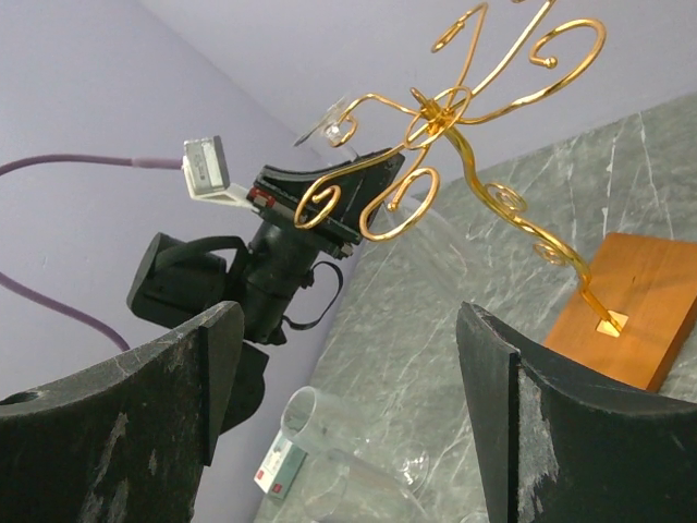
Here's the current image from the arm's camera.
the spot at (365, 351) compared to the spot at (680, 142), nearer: spot at (680, 142)
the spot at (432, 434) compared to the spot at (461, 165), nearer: spot at (432, 434)
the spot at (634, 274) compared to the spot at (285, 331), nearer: spot at (634, 274)
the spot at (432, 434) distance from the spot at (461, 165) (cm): 48
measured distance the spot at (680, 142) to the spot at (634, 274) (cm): 20
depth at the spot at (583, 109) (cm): 66
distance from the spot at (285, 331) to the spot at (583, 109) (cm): 60
